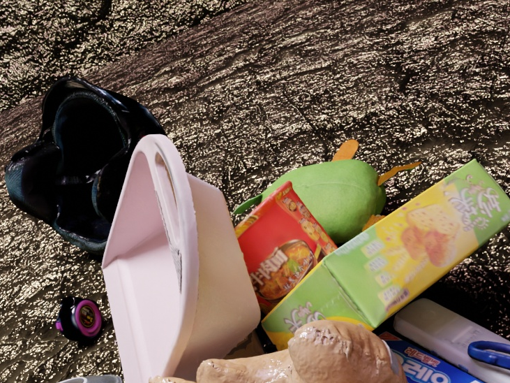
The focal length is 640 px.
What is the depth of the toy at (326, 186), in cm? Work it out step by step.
Endpoints: (234, 212), (420, 163)
Physical size ~ 25.0 cm
Apparent size = sqrt((420 - 234)**2 + (212 - 163)**2) = 192 px
Distance from the camera = focal length * physical size / apparent size = 640 * 25.0 / 192 = 83.3 cm
